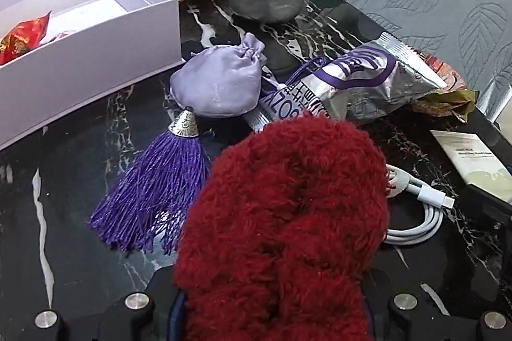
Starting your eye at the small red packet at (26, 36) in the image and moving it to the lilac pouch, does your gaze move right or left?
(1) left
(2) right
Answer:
2
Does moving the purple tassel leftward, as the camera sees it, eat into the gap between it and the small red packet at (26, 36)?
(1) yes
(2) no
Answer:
1
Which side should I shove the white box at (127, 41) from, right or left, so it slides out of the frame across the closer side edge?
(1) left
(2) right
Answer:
2
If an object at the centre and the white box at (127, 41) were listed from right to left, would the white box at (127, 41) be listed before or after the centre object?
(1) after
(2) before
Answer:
1
